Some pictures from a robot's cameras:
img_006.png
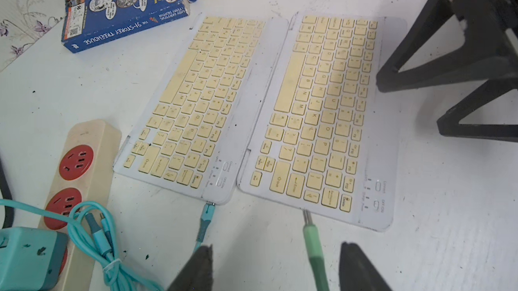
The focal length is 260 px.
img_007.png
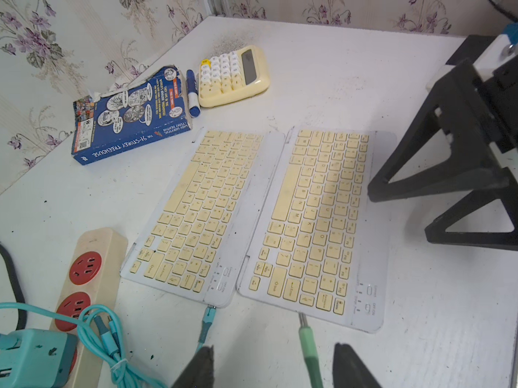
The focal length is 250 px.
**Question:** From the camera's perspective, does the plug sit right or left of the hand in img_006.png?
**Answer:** left

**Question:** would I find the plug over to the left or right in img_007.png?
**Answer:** left

